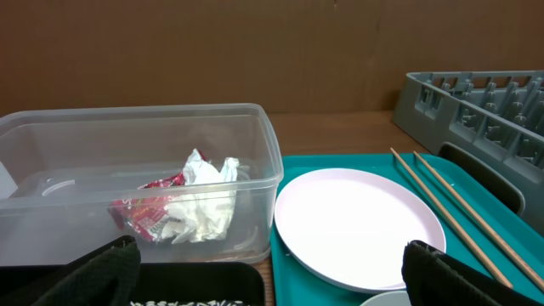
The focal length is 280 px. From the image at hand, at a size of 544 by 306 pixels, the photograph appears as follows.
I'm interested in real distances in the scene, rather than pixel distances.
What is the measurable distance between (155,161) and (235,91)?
0.818 ft

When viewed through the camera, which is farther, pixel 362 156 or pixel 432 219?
pixel 362 156

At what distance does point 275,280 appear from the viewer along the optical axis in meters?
0.25

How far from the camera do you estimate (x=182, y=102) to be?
576mm

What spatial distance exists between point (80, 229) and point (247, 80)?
423 mm

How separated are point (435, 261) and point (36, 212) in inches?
10.19

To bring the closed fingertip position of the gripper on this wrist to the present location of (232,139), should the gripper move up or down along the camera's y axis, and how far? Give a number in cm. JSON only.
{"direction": "up", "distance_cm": 5.4}

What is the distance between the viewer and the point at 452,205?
1.183ft

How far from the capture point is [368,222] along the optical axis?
0.33 m

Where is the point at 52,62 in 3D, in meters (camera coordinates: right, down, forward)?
(-0.410, -0.170, 0.507)

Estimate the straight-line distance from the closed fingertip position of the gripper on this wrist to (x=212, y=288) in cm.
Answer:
16.9

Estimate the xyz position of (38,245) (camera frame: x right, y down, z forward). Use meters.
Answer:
(-0.189, 0.074, 0.220)

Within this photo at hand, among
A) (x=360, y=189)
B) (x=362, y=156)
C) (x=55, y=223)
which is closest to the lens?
(x=55, y=223)

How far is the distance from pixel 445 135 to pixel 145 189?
1.527 feet

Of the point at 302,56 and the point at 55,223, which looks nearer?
the point at 55,223

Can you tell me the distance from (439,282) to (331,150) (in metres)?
0.41

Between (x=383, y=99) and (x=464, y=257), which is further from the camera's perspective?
(x=383, y=99)

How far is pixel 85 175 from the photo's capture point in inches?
14.95

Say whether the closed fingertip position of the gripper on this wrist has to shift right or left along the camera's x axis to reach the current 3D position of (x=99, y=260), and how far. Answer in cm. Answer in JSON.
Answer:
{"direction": "left", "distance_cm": 4.6}

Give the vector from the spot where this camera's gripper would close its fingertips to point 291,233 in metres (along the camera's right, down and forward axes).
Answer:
(0.021, 0.053, 0.205)

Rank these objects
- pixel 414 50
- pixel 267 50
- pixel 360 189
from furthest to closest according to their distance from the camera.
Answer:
pixel 414 50 > pixel 267 50 > pixel 360 189

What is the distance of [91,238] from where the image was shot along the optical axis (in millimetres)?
225

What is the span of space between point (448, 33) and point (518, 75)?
189 mm

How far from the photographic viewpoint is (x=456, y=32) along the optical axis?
0.58m

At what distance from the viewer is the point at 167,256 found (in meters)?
0.25

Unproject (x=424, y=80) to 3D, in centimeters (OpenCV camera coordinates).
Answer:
(31.9, -15.5, 57.7)

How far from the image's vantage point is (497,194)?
371 mm
